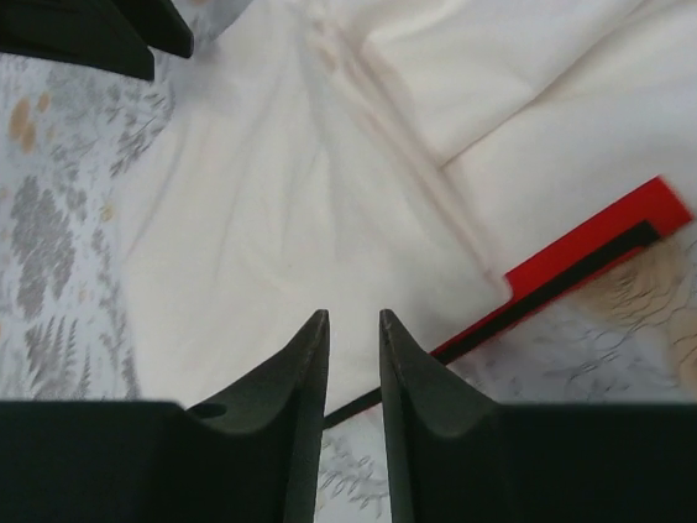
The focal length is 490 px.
For this image, determine the depth of the spot at x=386, y=153.
=> 21.2 centimetres
Does the spot at x=182, y=256 or the spot at x=347, y=364 sit farther from the camera?
=> the spot at x=182, y=256
Say the depth of the spot at x=444, y=119.
=> 20.3 centimetres
